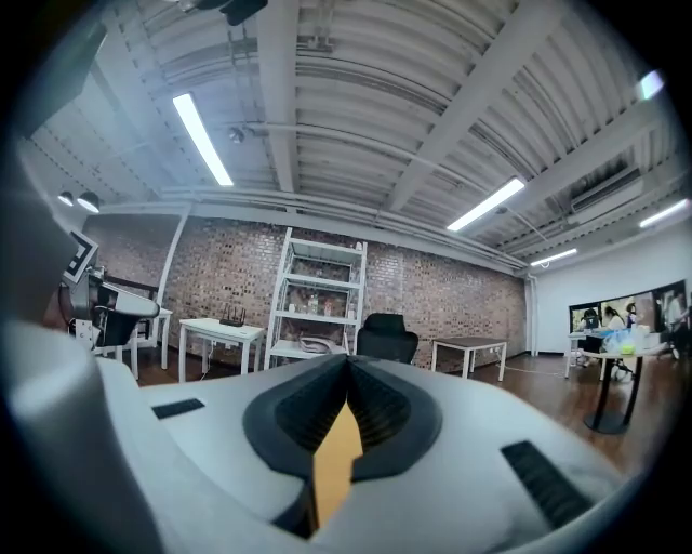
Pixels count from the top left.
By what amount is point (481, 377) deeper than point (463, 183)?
About 0.35 meters
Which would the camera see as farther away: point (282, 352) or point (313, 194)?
Point (313, 194)
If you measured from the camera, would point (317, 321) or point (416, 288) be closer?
Point (317, 321)
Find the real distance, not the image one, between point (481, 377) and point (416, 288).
About 2.11 meters
